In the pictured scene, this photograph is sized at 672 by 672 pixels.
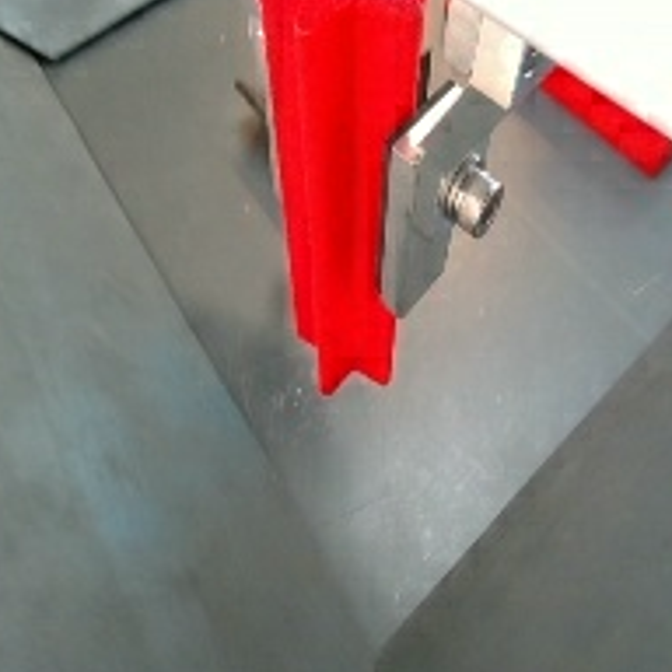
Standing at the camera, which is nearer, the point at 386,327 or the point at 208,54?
the point at 386,327

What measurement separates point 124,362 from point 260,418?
0.094m

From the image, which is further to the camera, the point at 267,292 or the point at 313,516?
the point at 267,292

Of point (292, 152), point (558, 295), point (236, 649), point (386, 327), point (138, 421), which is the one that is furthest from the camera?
point (558, 295)

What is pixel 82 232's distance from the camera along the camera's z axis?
1.259ft

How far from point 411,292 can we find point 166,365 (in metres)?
0.250

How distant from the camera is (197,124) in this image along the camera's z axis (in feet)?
1.594

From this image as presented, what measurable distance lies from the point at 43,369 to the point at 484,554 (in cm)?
25.7

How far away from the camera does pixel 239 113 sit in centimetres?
48.9

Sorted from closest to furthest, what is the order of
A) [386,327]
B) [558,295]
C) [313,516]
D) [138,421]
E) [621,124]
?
1. [386,327]
2. [138,421]
3. [313,516]
4. [558,295]
5. [621,124]

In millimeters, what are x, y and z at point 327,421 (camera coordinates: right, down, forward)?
(-6, 43, 368)

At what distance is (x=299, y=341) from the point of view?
0.394 m

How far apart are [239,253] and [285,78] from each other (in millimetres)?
326

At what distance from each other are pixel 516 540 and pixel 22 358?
279 millimetres

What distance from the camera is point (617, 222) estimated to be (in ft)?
1.387

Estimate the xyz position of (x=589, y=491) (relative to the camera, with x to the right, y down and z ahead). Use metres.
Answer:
(0.141, 0.065, 0.304)

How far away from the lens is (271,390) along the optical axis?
1.243 ft

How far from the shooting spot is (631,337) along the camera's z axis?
383 millimetres

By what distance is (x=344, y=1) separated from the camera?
0.319ft

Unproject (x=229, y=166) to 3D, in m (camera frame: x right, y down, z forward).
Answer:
(-0.091, -0.109, 0.464)

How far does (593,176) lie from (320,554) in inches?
12.35

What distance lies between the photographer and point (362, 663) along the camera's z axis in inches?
11.60
